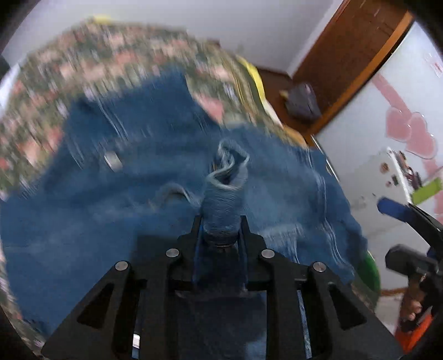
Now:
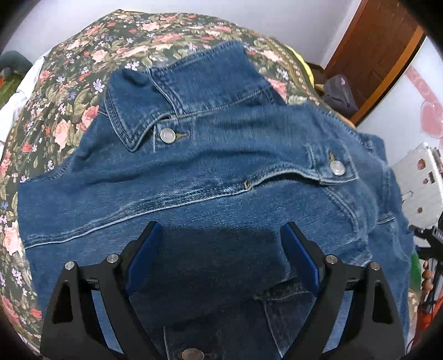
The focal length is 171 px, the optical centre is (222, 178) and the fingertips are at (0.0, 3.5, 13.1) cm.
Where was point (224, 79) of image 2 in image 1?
[162, 107]
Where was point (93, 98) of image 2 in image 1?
[57, 120]
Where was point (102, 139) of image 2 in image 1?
[63, 162]
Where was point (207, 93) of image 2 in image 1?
[146, 120]
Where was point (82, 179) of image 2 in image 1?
[50, 198]
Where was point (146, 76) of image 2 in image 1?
[98, 104]
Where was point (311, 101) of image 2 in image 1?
[247, 119]
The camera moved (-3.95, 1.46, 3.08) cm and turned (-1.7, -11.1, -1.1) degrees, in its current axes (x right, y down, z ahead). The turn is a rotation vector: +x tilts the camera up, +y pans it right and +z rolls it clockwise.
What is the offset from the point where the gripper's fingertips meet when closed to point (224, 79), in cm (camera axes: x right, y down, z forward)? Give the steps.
Same point in image 1: (162, 107)
Lens distortion: too large to triangulate
Estimated depth ≈ 17.0 cm
Right of the camera ≈ 0.3 cm
Down from the camera ≈ -11.1 cm
From the fingertips = (right, down, depth) - fingertips = (0.3, -11.1, 17.0) - (0.0, 3.5, 13.1) = (0.3, -14.6, 3.9) cm
Between the fingers? no
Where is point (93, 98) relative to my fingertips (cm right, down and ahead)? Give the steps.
Same point in image 1: (57, 120)
Lens distortion: noticeable, but triangulation still works here
Without the rotation = (57, 120) rotated by (1.7, 11.1, 1.1) degrees = (111, 121)
Parallax in y = 121 - 98 = 23 px
Pixels from centre = 121 - 178 = -57 px
Depth = (focal length × move down - pixels from centre × move ahead) / parallax = (171 × 1.46 - (-57) × 3.08) / 23 = (249.66 - (-175.56)) / 23 = 425.22 / 23 = 18.5 cm
Right of the camera ≈ -19.9 cm
Down from the camera ≈ -12.3 cm
From the fingertips = (right, down, depth) - fingertips = (-19.9, -12.3, 18.5) - (0.0, 3.5, 13.1) = (-19.9, -15.8, 5.4) cm
Between the fingers? no
